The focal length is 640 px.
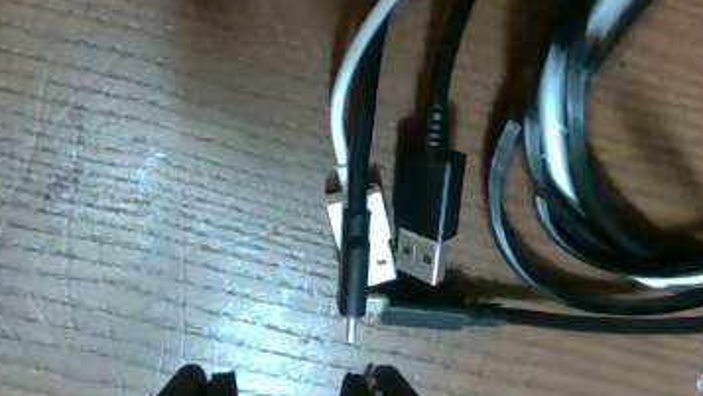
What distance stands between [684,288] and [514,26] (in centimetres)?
8.8

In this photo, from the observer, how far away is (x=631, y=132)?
16.3 centimetres

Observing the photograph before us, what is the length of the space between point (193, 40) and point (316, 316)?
77 mm

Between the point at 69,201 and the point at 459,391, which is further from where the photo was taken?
the point at 459,391

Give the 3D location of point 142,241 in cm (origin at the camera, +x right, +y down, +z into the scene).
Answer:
(-5.2, 1.1, 15.5)

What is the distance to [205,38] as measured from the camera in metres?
0.139

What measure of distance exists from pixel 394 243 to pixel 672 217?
0.074 meters

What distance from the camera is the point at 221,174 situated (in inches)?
5.96

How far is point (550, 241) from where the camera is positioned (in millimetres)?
171

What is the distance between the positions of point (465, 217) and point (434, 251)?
0.016 meters

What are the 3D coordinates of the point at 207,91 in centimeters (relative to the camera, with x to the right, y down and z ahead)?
(-3.3, -2.4, 14.4)

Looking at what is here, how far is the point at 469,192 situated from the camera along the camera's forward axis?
0.163 metres

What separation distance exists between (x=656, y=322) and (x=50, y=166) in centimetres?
16.4

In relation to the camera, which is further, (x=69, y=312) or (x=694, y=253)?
(x=694, y=253)

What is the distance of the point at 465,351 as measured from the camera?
0.181 m

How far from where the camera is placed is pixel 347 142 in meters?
0.150

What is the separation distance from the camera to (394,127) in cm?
15.3

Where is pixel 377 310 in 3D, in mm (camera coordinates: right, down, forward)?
(6, 29, 167)

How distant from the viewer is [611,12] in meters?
0.145

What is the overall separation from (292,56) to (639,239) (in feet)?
0.332

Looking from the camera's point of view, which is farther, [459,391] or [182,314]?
[459,391]
